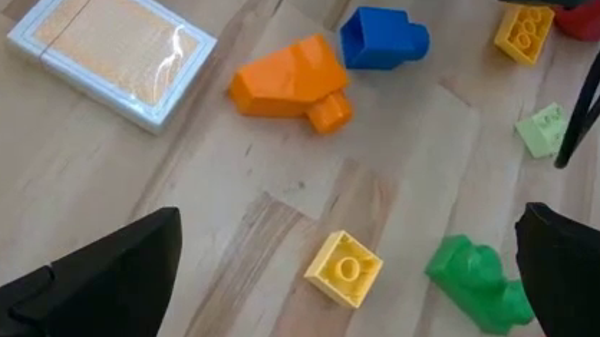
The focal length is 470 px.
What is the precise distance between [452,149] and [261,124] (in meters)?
0.146

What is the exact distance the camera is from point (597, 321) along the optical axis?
0.080m

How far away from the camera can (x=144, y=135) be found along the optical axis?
26.9 centimetres

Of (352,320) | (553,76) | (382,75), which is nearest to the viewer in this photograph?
(352,320)

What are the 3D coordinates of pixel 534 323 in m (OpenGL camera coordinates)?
(0.167, -0.110, -0.333)

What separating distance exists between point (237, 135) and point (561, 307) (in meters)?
0.224

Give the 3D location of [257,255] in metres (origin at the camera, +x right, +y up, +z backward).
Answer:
(-0.025, -0.051, -0.277)

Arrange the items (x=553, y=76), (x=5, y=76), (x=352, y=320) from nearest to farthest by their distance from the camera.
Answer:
(x=5, y=76), (x=352, y=320), (x=553, y=76)

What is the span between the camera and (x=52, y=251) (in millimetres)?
241

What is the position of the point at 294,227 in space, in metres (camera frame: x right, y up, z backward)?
(-0.003, -0.036, -0.288)

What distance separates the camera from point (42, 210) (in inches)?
9.58

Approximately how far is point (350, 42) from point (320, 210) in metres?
0.117

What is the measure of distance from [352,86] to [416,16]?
91 millimetres

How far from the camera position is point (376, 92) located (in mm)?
331

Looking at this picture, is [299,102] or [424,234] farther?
[424,234]

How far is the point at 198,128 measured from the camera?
0.281 metres

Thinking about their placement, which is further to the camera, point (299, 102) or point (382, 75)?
point (382, 75)

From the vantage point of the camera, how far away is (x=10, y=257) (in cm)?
23.4

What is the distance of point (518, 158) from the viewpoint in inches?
14.30

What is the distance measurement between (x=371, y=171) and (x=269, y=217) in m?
0.079

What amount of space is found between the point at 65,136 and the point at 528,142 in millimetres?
330

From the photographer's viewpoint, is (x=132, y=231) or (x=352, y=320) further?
(x=352, y=320)

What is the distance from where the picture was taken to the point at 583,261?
8.2 cm
